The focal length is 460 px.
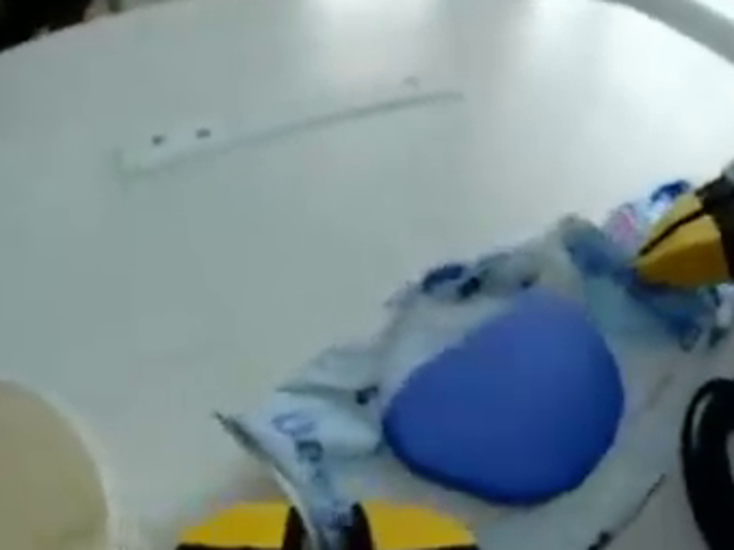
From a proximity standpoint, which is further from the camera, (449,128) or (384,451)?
(449,128)

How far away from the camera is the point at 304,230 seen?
0.777ft

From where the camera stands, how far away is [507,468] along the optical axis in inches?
5.54

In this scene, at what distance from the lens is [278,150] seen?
292 millimetres

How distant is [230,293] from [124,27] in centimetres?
60.1

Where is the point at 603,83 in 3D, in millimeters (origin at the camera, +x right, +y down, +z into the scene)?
(304, -246, 495)

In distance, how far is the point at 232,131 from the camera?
0.31 metres

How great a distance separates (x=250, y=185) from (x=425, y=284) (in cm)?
12.4

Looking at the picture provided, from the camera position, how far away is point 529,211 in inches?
10.60

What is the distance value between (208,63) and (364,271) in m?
0.33

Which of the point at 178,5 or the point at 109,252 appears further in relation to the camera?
the point at 178,5

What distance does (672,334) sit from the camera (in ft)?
0.64

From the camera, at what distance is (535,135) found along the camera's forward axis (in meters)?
0.35

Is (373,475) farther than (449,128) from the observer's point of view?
No

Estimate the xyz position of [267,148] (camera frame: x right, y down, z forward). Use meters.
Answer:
(-0.065, -0.085, 0.294)

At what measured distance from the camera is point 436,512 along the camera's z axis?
13.4cm

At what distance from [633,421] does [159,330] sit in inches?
8.14

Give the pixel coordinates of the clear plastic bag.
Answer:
(566, 531)
